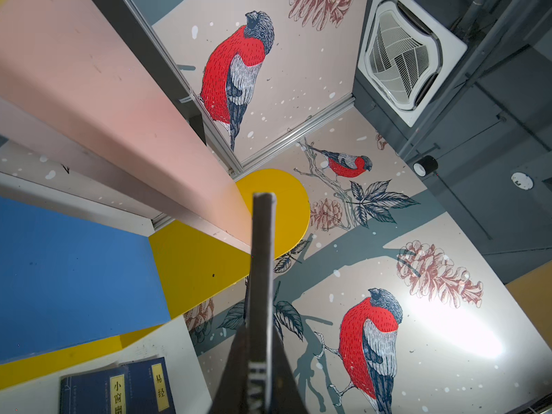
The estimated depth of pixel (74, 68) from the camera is 0.108 metres.
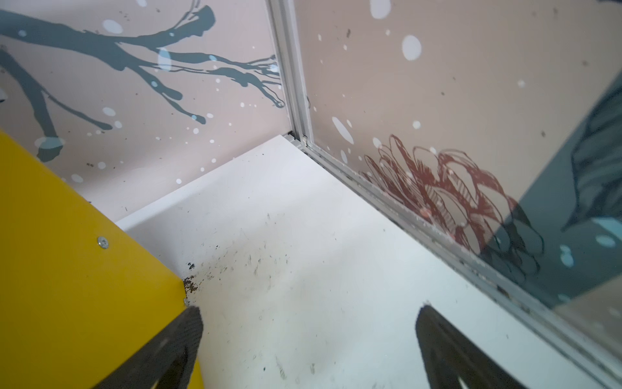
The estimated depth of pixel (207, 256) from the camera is 0.325 metres.
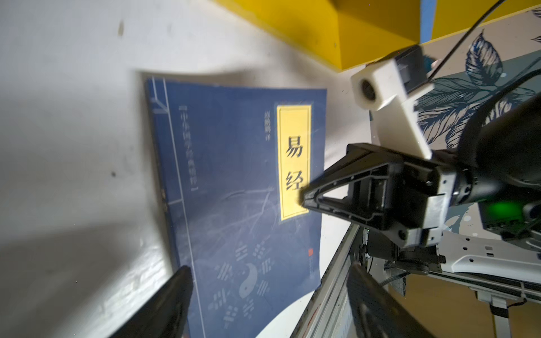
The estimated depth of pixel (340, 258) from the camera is 0.365 metres.
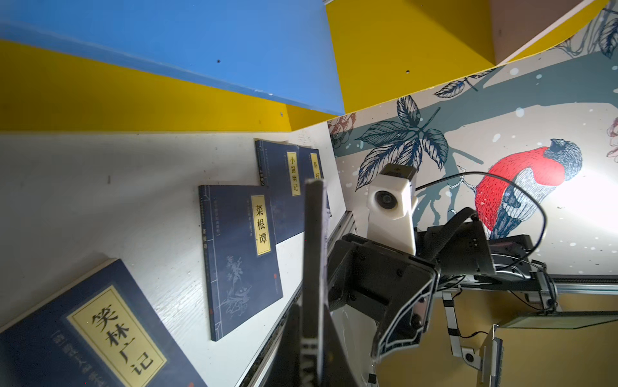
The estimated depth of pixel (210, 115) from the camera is 0.309 metres.
